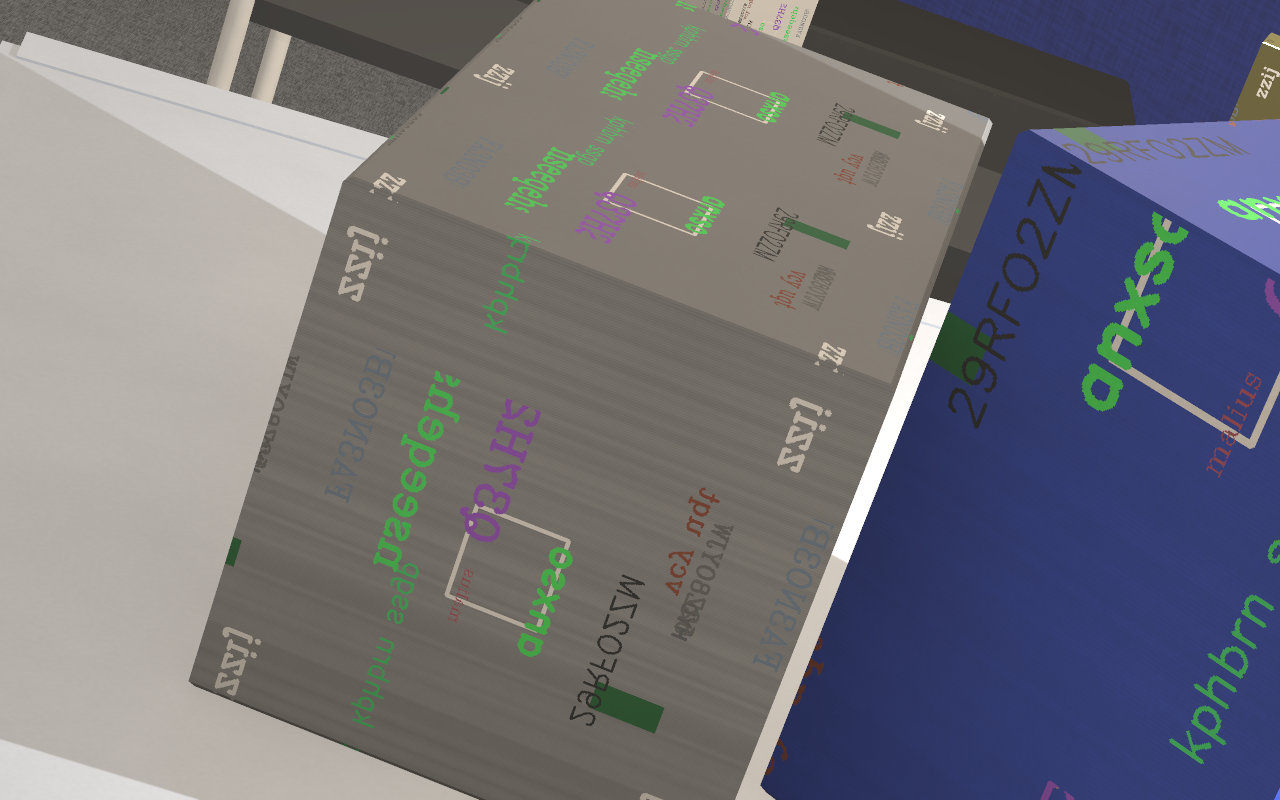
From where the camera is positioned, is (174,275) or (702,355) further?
(174,275)

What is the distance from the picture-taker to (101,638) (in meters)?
0.40

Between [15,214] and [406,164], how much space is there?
5.91 inches

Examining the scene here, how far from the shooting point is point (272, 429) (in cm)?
37.8

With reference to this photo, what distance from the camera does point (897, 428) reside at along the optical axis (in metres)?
0.55

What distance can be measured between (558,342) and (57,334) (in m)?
0.13

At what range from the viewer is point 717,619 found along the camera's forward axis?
0.38 metres

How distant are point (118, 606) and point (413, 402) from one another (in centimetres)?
5.7

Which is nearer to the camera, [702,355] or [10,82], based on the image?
[702,355]

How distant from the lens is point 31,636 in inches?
15.40

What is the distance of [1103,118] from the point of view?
343.5 centimetres

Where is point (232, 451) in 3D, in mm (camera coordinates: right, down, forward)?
(-59, 7, 455)

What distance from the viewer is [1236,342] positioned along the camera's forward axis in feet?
1.19

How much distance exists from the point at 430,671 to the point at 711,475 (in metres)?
0.04

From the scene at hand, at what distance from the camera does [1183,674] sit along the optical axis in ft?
1.22

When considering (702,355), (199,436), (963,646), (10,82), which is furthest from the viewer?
(10,82)

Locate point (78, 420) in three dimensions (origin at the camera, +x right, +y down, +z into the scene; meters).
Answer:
(-0.080, 0.003, 0.449)
